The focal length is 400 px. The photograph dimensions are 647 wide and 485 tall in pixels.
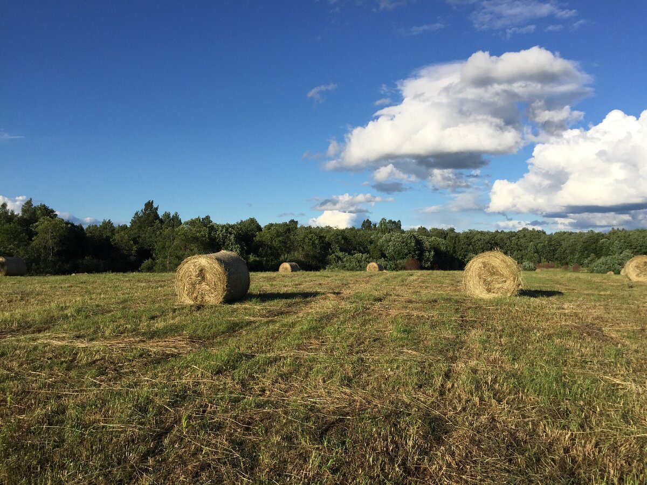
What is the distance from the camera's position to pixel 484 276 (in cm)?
1551

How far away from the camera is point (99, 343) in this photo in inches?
285

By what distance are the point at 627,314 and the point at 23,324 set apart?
15.8 meters

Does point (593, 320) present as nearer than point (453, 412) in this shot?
No

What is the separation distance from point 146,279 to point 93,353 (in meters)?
16.6

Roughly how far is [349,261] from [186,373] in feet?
150

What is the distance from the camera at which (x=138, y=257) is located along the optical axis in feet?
190

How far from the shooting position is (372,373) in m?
5.70

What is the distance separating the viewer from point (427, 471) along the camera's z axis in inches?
134

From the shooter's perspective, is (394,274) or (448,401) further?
(394,274)

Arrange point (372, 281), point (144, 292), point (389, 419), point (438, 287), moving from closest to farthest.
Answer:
point (389, 419)
point (144, 292)
point (438, 287)
point (372, 281)

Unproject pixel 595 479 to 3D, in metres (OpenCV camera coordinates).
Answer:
(2.29, 2.00, 3.38)

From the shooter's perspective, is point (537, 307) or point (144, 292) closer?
point (537, 307)

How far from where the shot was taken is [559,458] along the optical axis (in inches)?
143

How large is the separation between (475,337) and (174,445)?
6236 mm

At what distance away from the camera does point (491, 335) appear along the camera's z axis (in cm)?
828

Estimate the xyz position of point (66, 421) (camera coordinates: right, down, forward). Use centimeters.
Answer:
(-266, 185, 415)

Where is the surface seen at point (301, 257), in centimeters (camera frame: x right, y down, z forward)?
(-322, 213, 5766)

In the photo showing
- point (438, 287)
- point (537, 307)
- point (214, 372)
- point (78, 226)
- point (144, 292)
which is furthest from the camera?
point (78, 226)

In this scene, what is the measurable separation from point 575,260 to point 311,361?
83919mm

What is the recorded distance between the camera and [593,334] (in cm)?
878

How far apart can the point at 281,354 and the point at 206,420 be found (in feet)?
8.02

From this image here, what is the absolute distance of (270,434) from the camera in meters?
3.96
